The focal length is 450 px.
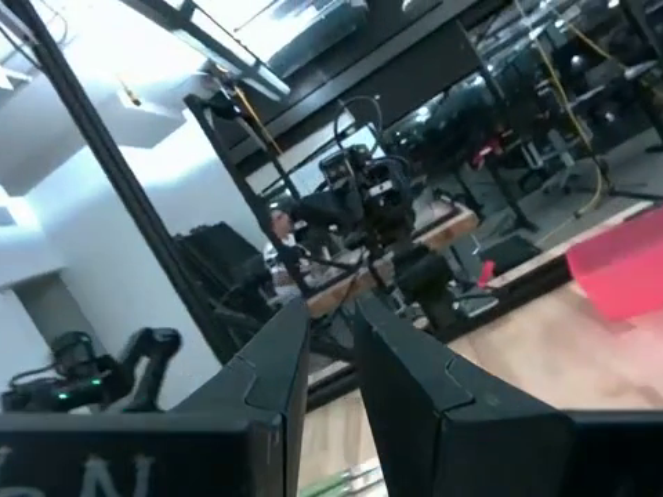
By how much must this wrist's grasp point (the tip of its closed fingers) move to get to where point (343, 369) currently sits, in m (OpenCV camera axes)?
(0.018, 0.206, 0.737)

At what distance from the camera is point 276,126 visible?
14.564 ft

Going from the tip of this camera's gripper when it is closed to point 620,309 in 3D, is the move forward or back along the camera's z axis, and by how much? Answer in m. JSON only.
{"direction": "forward", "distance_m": 0.429}

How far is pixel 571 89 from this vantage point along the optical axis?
4360mm

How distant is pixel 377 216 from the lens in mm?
605

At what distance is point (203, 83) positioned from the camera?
4.166m

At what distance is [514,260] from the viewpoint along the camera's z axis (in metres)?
2.114

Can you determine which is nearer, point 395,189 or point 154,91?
point 395,189

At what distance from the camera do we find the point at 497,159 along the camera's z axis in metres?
4.373

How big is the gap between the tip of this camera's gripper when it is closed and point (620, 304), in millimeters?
539

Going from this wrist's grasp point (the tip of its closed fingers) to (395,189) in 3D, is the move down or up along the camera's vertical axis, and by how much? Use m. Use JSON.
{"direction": "up", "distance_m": 0.088}

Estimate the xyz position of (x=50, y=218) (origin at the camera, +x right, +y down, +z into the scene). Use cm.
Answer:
(-266.5, -28.2, 407.5)

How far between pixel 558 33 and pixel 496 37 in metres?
0.596

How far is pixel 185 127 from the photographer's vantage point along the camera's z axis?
4.095 meters

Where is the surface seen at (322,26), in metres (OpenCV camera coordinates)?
(-0.091, -2.068, 4.210)

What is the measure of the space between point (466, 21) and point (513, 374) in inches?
177.87

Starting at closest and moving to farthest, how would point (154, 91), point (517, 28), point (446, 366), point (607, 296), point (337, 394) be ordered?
point (446, 366)
point (607, 296)
point (337, 394)
point (154, 91)
point (517, 28)

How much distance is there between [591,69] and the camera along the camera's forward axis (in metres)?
4.351

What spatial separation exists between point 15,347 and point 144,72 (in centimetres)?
249.5

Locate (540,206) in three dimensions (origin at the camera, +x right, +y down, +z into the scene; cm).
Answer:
(204.5, -41.5, 460.3)

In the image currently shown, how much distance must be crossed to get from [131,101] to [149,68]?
31.8cm

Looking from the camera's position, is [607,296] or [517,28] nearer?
[607,296]

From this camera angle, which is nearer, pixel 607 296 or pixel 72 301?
pixel 607 296

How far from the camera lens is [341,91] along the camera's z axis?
14.436 feet

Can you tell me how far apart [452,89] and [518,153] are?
87.0 cm

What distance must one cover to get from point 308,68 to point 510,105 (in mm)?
1933

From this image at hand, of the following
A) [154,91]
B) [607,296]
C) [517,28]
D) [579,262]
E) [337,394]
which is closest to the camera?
[607,296]
